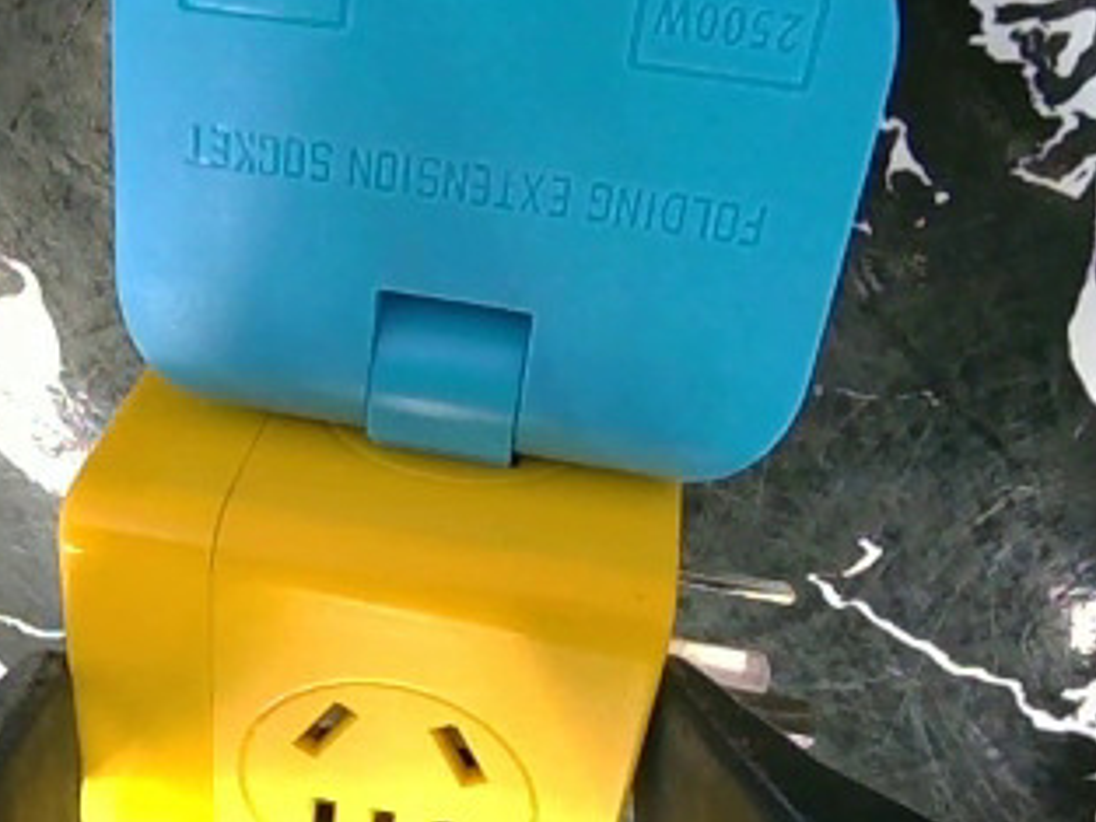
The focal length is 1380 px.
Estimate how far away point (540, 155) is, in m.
0.11
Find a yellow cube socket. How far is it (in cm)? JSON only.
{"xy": [362, 669], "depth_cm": 13.0}
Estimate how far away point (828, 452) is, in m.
0.18
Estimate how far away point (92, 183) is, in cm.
17.4
